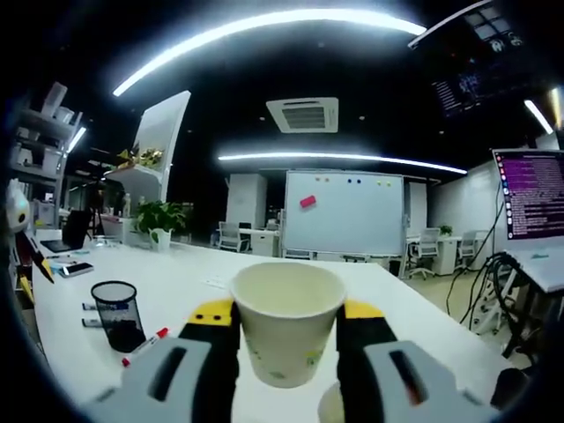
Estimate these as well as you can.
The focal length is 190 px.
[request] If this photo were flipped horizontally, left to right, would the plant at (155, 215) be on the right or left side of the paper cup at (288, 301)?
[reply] right
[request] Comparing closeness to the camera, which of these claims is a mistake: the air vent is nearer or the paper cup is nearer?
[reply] the air vent is nearer
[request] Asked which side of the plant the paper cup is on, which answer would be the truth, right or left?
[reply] right
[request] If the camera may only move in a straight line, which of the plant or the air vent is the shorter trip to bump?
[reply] the plant
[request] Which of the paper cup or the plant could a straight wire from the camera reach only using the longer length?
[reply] the plant
